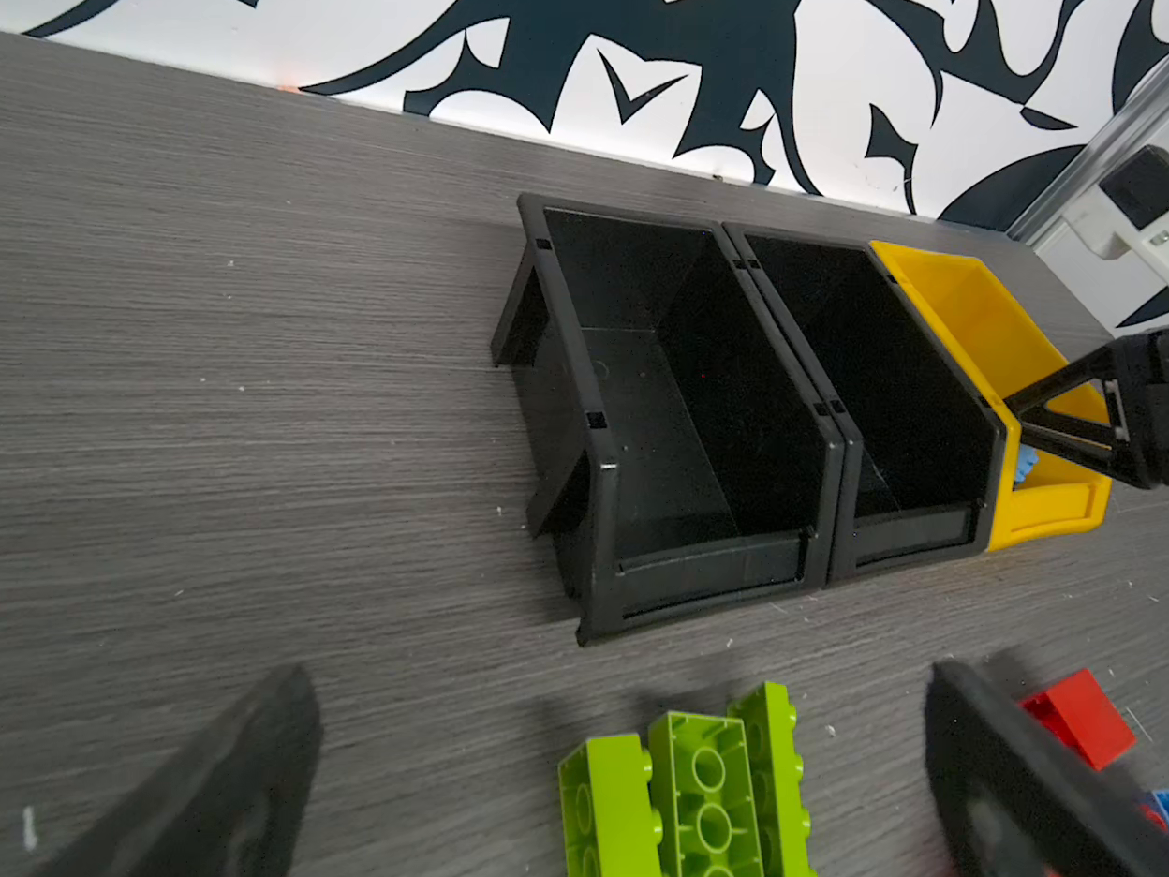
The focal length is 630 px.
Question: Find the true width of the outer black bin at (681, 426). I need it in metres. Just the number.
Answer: 0.131

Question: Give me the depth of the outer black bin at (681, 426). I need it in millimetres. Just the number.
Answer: 354

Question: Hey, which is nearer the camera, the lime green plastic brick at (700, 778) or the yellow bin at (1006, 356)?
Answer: lime green plastic brick

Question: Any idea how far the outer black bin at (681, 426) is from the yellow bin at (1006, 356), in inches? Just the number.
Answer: 9.8

